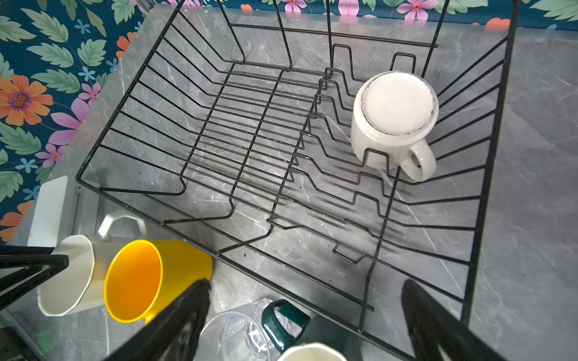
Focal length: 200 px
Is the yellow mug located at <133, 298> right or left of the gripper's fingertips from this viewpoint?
left
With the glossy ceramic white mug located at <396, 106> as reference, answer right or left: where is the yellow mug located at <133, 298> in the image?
left
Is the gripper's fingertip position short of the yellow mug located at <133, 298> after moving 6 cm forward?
Yes
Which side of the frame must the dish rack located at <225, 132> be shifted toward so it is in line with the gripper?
right
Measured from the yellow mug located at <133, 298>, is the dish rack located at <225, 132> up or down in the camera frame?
up
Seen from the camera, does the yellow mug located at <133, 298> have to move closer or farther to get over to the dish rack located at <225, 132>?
farther
